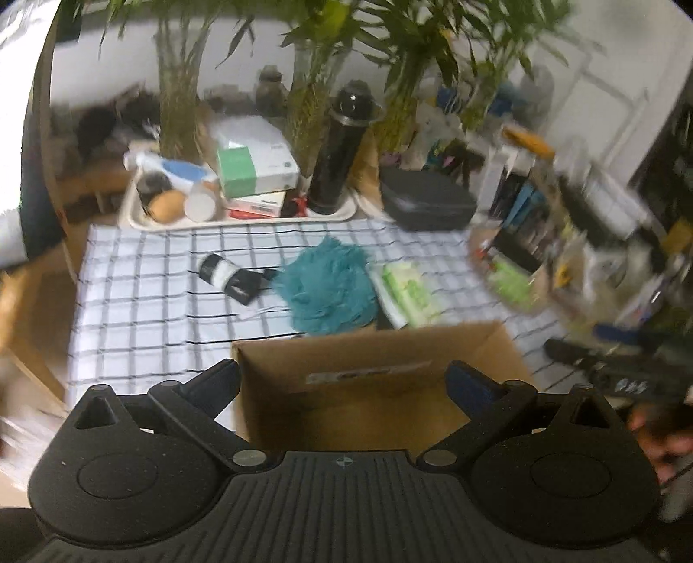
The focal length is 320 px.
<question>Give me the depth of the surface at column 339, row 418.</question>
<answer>36.1 cm</answer>
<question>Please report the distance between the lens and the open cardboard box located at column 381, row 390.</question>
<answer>36.2 cm</answer>
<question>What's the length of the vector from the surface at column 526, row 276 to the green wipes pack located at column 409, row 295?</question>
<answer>37.7 cm</answer>
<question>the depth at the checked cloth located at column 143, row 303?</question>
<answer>38.0 cm</answer>
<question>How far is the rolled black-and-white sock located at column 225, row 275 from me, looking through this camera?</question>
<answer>41.3 cm</answer>
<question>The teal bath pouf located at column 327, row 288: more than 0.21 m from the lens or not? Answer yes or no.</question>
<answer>yes</answer>
